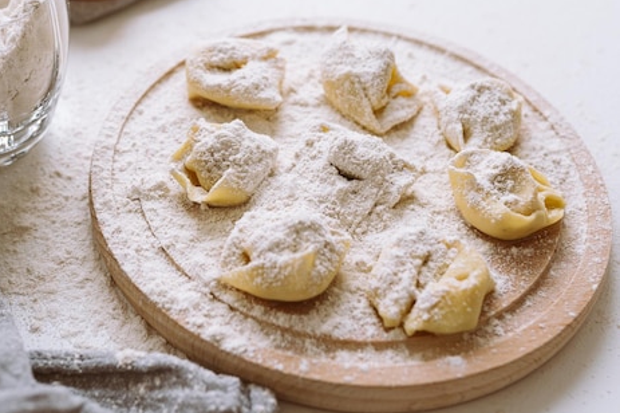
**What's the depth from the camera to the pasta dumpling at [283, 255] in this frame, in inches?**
18.5 in

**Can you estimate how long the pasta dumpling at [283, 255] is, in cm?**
4.3 cm

